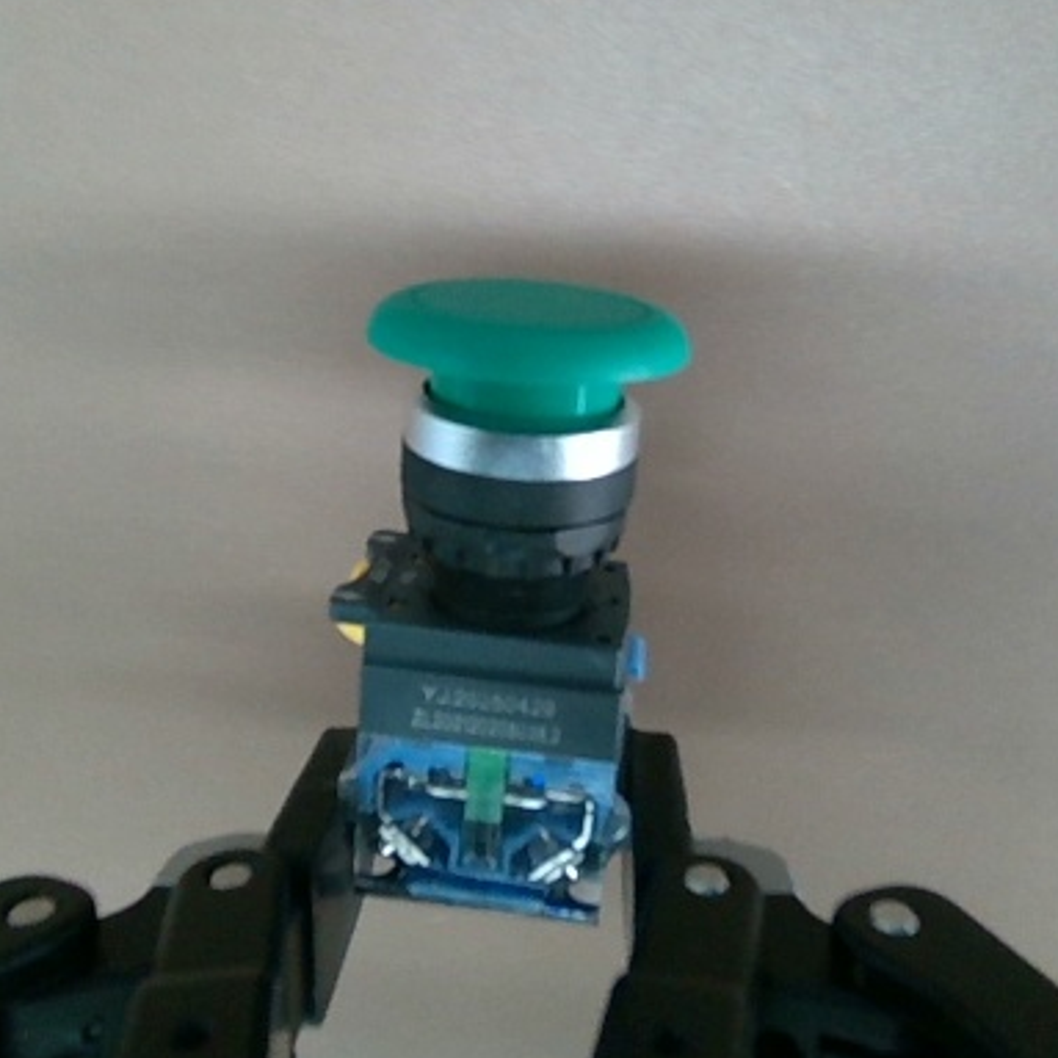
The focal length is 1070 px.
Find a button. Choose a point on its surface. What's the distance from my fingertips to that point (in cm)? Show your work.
Where the fingertips would meet: at (502, 796), depth: about 16.4 cm
Button: at (526, 363), depth: about 12.0 cm
Forward = object depth - fingertip depth = 12.0 - 16.4 = -4.4 cm
Right of the fingertips: about 0.6 cm
Down from the fingertips: about -6.5 cm
Straight-line distance = sqrt(forward^2 + right^2 + down^2) = sqrt((-4.4)^2 + 0.6^2 + (-6.5)^2) = 7.9 cm
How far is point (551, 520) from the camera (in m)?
0.124
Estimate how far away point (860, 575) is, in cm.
23.5
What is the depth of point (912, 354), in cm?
22.5
